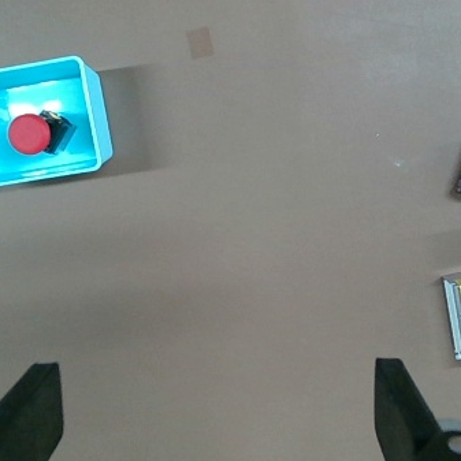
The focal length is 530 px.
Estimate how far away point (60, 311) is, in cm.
58.3
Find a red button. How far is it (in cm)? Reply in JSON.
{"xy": [29, 136], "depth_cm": 48.7}
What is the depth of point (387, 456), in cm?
13.4
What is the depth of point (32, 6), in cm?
55.3
